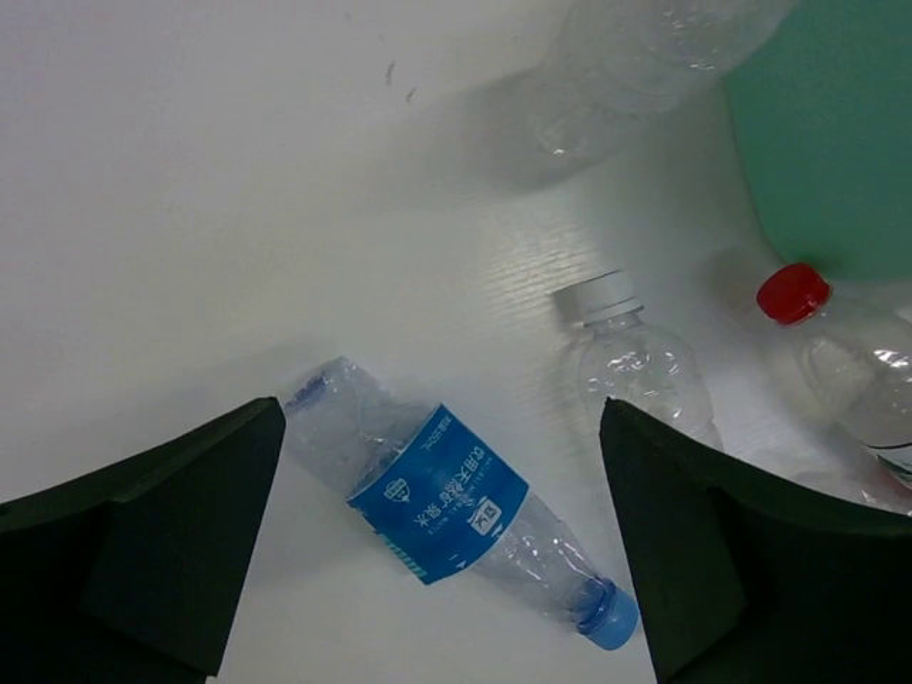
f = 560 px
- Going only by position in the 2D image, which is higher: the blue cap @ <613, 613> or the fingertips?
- In the 2D image, the fingertips appear higher than the blue cap @ <613, 613>.
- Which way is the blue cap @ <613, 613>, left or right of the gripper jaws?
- For the blue cap @ <613, 613>, it's right.
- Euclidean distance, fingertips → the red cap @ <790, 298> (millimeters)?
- Around 234 millimetres to the red cap @ <790, 298>.
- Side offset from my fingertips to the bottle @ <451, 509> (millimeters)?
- Roughly 2 millimetres to the right.
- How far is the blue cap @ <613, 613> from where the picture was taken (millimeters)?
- Around 297 millimetres.
